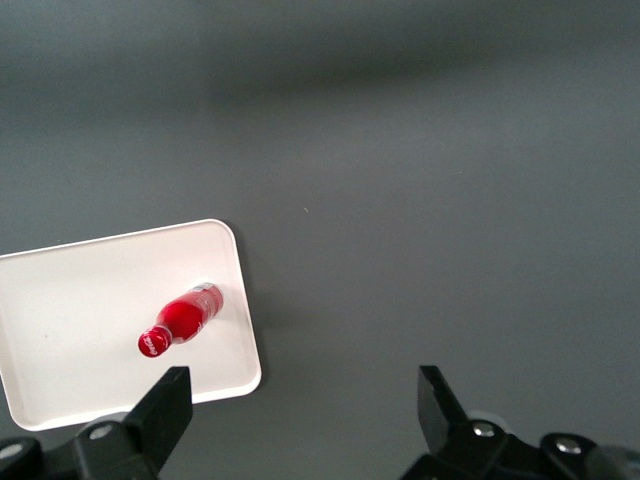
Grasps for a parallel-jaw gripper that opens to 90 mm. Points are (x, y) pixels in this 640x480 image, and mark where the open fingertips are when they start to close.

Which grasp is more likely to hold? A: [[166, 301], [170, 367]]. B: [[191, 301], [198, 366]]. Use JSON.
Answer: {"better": "A", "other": "misses"}

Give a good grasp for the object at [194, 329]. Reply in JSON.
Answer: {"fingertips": [[153, 312], [184, 346]]}

